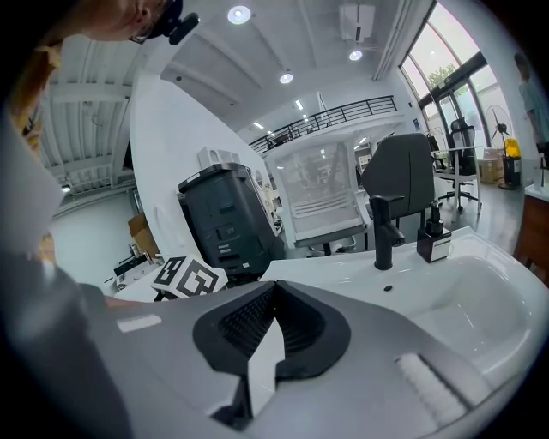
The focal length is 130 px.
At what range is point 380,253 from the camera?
0.248 meters

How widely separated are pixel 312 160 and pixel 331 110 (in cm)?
542.6

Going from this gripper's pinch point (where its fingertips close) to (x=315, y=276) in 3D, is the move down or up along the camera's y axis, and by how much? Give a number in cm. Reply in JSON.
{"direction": "down", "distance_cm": 10.7}

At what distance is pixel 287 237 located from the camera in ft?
2.283

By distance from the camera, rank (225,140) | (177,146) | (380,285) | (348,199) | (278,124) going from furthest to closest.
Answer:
(278,124)
(225,140)
(177,146)
(348,199)
(380,285)

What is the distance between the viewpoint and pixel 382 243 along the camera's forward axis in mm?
239

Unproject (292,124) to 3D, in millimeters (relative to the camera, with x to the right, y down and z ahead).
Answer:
(674, -3932, 4785)

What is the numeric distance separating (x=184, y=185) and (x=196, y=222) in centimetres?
30.0

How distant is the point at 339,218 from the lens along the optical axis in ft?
2.146

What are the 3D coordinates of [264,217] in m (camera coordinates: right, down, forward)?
(-0.101, 0.001, 1.119)

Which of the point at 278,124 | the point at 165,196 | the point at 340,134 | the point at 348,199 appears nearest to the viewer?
the point at 340,134

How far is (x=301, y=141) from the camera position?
1.664 ft

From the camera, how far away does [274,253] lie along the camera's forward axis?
3.505 ft

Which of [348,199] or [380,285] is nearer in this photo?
[380,285]

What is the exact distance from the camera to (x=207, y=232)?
930 mm

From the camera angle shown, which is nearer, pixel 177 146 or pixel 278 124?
pixel 177 146

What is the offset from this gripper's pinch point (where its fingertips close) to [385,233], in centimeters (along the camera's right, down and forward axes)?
(23.7, -1.9, 11.6)

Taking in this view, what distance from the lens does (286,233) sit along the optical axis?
0.706 metres

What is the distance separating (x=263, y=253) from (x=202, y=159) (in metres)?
2.117

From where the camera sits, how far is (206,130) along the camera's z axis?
7.378 feet

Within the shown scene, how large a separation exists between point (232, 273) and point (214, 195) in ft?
2.036

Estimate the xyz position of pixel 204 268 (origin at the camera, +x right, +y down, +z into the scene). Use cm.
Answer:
(-10.8, 7.8, 17.3)

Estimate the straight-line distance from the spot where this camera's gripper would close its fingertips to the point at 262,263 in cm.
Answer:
88.6

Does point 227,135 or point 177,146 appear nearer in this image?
point 177,146

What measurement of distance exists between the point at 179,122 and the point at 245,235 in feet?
8.155

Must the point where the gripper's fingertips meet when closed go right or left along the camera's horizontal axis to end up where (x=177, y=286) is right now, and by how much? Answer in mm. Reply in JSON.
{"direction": "left", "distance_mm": 115}

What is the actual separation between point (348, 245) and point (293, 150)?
1.007 metres
